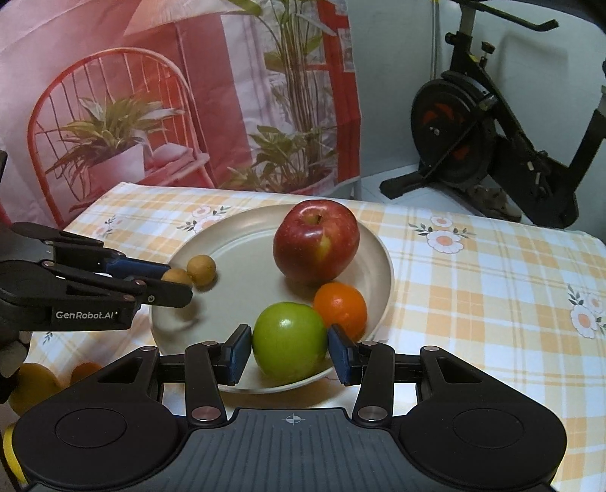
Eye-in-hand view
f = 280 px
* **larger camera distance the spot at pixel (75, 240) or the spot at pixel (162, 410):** spot at pixel (75, 240)
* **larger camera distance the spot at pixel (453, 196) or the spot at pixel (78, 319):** spot at pixel (453, 196)
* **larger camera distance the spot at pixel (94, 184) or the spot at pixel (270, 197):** spot at pixel (94, 184)
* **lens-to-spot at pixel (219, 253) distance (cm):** 27.3
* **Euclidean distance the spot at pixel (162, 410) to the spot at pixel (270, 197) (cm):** 33.3
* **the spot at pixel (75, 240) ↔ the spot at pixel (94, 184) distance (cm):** 47.8
